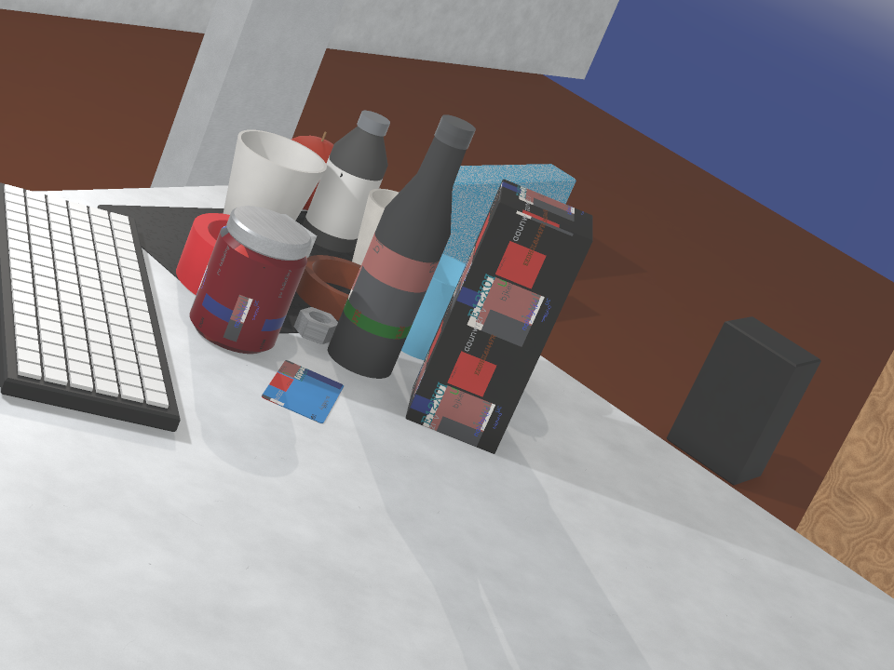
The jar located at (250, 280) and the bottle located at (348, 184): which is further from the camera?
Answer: bottle
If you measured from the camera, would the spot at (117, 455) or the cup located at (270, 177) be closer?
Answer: spot at (117, 455)
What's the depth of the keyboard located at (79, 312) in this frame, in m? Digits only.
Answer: 1.39
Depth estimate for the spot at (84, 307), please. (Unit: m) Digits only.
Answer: 1.40
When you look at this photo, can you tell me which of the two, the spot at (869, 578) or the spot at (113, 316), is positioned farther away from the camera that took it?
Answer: spot at (869, 578)
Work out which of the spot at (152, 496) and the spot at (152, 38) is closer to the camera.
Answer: spot at (152, 496)
